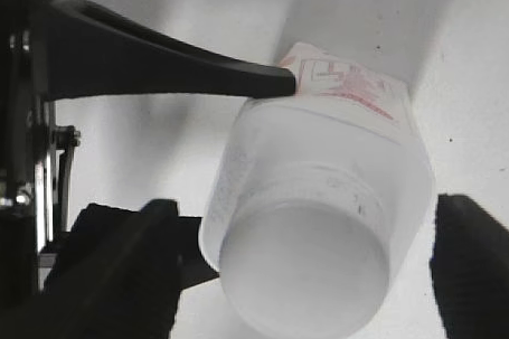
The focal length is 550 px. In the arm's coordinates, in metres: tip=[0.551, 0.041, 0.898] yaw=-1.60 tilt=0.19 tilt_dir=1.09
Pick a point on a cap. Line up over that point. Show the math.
Cap: at (303, 270)
Going straight down, the gripper lands at: (308, 238)
Gap right in the image: about 0.000 m
Gap up in the image: about -0.004 m
Image right, in the arm's axes = (cos(yaw), sin(yaw)) = (cos(-1.60), sin(-1.60)) = (-0.029, -1.000)
Image up, in the arm's axes = (-sin(yaw), cos(yaw)) = (1.000, -0.029)
Move = gap right * image right + gap up * image up = 0.000 * (-0.029, -1.000) + (-0.004) * (1.000, -0.029) = (-0.004, 0.000) m
Target = tip + move = (0.551, 0.041) + (-0.004, 0.000) = (0.547, 0.041) m
Length of the move = sqrt((-0.004)^2 + 0.000^2) = 0.004 m
Lined up already (within 0.02 m)? 0.004 < 0.02, so yes
